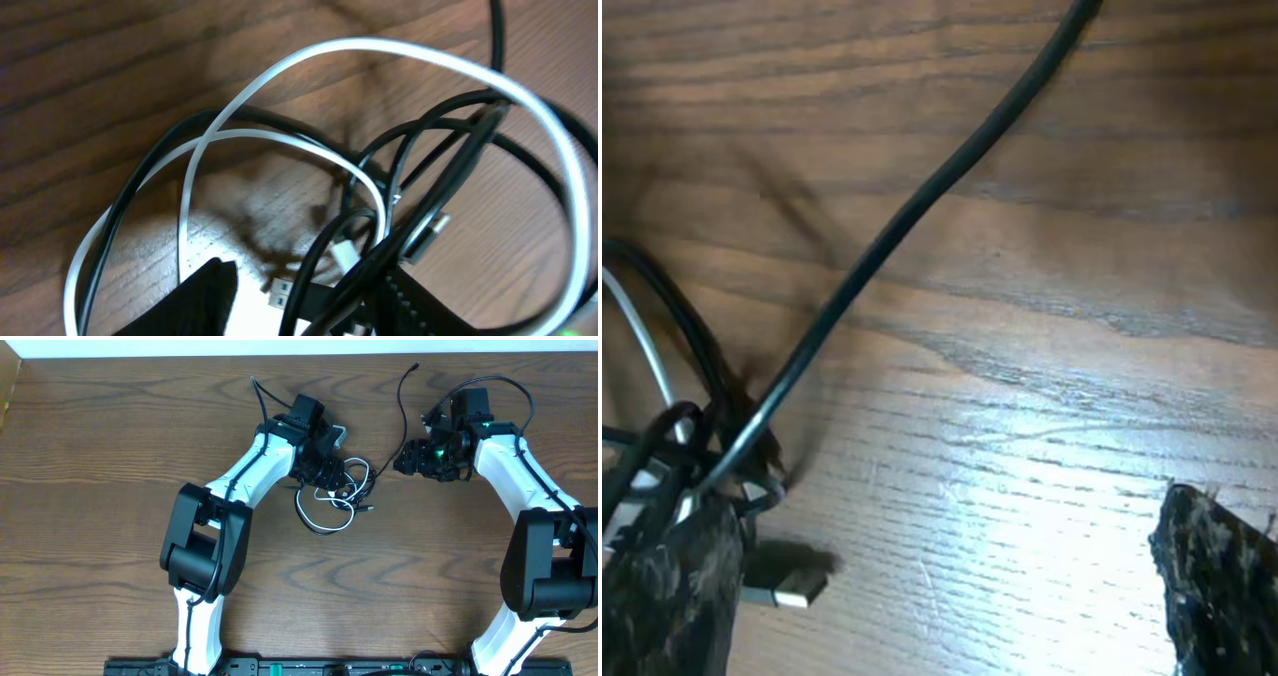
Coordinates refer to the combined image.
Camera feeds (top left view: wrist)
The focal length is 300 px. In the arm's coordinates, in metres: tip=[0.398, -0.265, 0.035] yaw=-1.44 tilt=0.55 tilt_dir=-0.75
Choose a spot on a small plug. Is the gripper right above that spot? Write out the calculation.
Small plug: at (279, 291)
Where the gripper would land: (258, 235)
Gap right in the picture ≈ 0.010 m
Gap up in the picture ≈ -0.026 m
Picture right, in the arm's axes = (cos(yaw), sin(yaw)) = (cos(-1.44), sin(-1.44)) = (0.130, -0.991)
Picture up, in the arm's axes = (-sin(yaw), cos(yaw)) = (0.991, 0.130)
Move = gap right · picture right + gap up · picture up = 0.010 · (0.130, -0.991) + (-0.026) · (0.991, 0.130) = (-0.024, -0.013) m
New position = tip + move = (0.398, -0.265) + (-0.024, -0.013) = (0.374, -0.278) m
Length of the move = √((-0.024)² + (-0.013)²) = 0.027 m
Lined up (within 0.02 m)? 0.027 ≥ 0.02, so no
